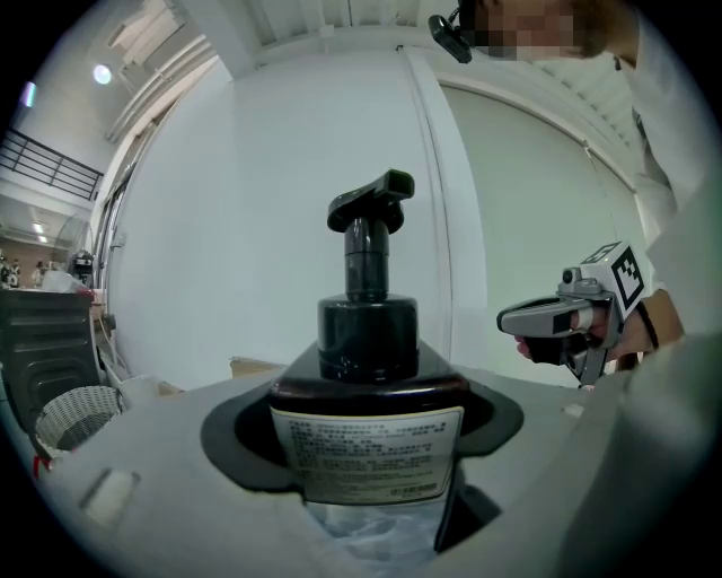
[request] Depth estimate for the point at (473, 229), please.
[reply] 39.4 centimetres from the camera.
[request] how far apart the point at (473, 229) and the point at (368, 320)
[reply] approx 45.8 centimetres
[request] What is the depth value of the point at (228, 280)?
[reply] 46.2 centimetres from the camera.
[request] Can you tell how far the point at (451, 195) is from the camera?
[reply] Close to 40.4 centimetres.
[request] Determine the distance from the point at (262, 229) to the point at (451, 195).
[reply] Roughly 56.0 centimetres.
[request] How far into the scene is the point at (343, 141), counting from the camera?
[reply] Roughly 46.7 centimetres.
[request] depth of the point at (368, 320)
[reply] Roughly 8.6 centimetres from the viewpoint.
